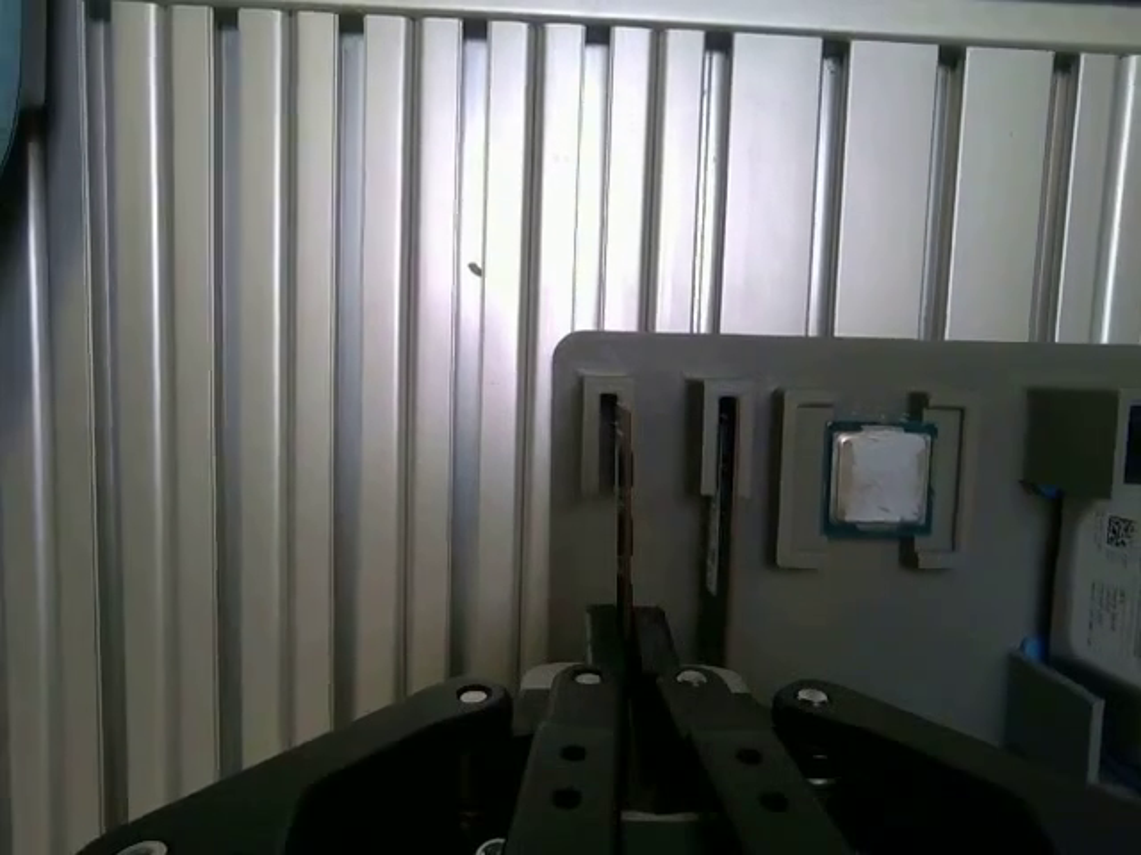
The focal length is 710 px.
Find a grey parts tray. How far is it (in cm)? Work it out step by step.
Location: (913, 618)
Opposite edges: (550, 529), (1049, 543)
Size in the image = √((1049 - 550)² + (543 - 529)²) = 499 px
Actual size ≈ 17.0 cm
Distance = focal length · actual size / size in the image = 710 · 17.0 / 499 = 24.2 cm
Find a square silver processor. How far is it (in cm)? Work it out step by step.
Location: (881, 462)
Opposite edges: (878, 528), (882, 426)
Size in the image = √((882 - 878)² + (528 - 426)²) = 102 px
Actual size ≈ 3.3 cm
Distance = focal length · actual size / size in the image = 710 · 3.3 / 102 = 23.0 cm
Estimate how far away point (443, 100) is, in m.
0.23
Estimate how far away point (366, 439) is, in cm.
23.6
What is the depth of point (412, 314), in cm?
23.3
